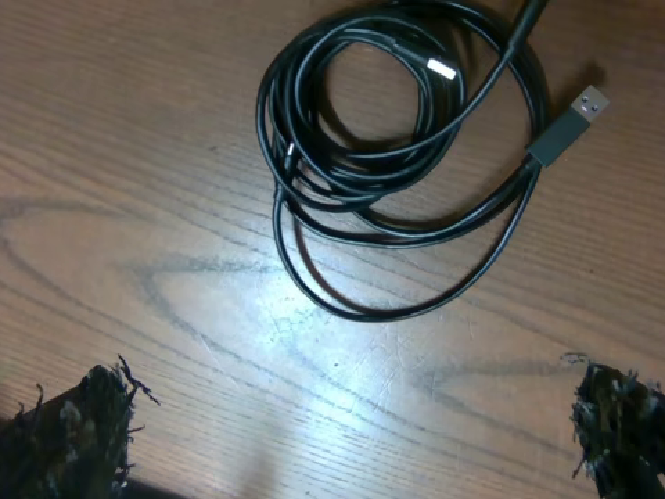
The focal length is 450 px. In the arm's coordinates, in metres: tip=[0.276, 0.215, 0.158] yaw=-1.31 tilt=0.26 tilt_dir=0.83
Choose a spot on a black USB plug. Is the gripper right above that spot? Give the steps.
Black USB plug: at (565, 129)
Spot straight below the gripper: (384, 249)
Gap right in the picture ≈ 0.084 m
Gap up in the picture ≈ 0.064 m
Picture right, in the arm's axes = (cos(yaw), sin(yaw)) = (cos(-1.31), sin(-1.31)) = (0.258, -0.966)
Picture up, in the arm's axes = (-sin(yaw), cos(yaw)) = (0.966, 0.258)
Move = gap right × picture right + gap up × picture up = 0.084 × (0.258, -0.966) + 0.064 × (0.966, 0.258) = (0.083, -0.065) m
New position = tip + move = (0.276, 0.215) + (0.083, -0.065) = (0.359, 0.150) m
Distance to move = √(0.083² + (-0.065)²) = 0.105 m
Lined up (within 0.02 m)? 0.105 ≥ 0.02, so no
